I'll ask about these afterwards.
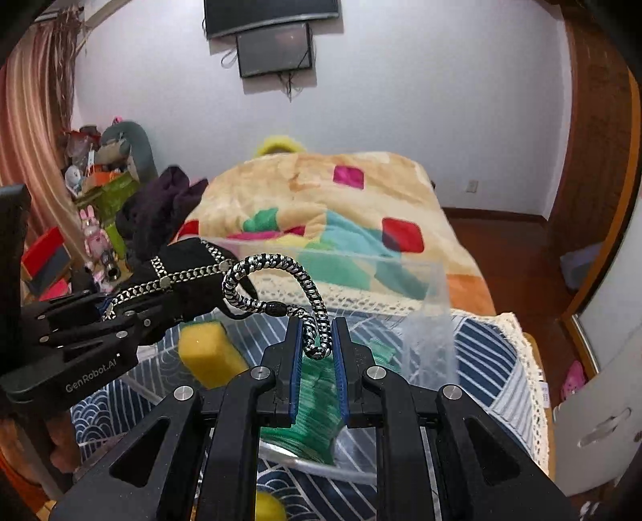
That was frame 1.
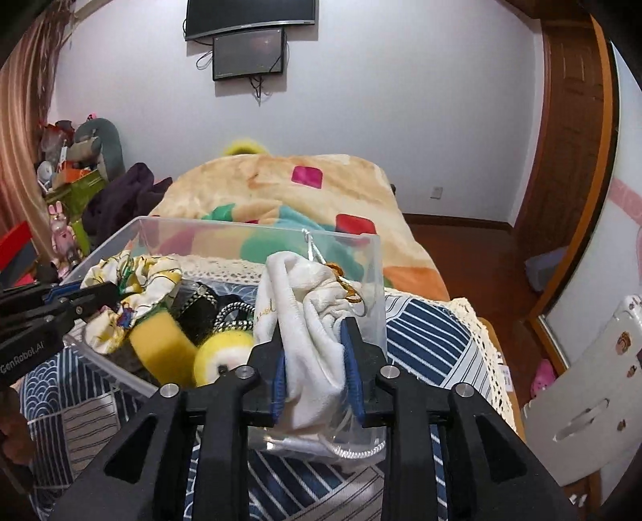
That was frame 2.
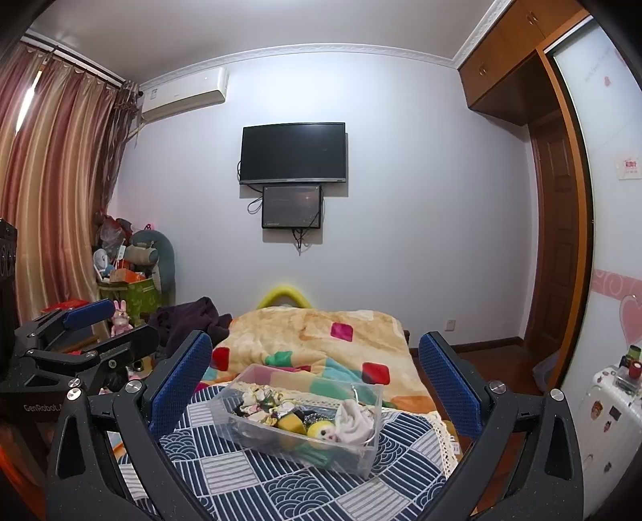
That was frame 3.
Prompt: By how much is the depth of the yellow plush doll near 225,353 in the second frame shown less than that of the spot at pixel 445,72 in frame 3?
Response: 1279 millimeters

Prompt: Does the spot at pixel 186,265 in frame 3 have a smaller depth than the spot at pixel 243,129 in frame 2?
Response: no

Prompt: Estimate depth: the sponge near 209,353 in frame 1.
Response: about 137 millimeters

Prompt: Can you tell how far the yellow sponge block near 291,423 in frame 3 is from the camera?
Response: about 303 millimeters

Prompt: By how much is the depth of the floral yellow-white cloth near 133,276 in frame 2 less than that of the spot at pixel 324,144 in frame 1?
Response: 1169 millimeters

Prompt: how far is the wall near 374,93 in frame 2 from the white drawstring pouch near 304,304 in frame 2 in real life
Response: about 1471 millimeters

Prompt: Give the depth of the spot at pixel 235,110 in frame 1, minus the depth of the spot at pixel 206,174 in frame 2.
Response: 521 millimeters

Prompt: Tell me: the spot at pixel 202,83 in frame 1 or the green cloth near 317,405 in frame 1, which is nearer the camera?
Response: the green cloth near 317,405 in frame 1

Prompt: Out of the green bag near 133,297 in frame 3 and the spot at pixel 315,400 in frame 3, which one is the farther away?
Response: the green bag near 133,297 in frame 3

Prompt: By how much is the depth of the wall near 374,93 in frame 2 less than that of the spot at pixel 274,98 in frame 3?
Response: 425 millimeters

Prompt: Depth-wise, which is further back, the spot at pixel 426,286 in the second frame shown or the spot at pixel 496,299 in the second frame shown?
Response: the spot at pixel 496,299 in the second frame shown

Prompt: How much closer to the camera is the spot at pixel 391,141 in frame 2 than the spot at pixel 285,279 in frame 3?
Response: 410 millimeters

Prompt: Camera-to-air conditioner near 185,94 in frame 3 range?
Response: about 1461 millimeters

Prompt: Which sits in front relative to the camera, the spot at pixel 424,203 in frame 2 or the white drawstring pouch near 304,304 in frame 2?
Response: the white drawstring pouch near 304,304 in frame 2

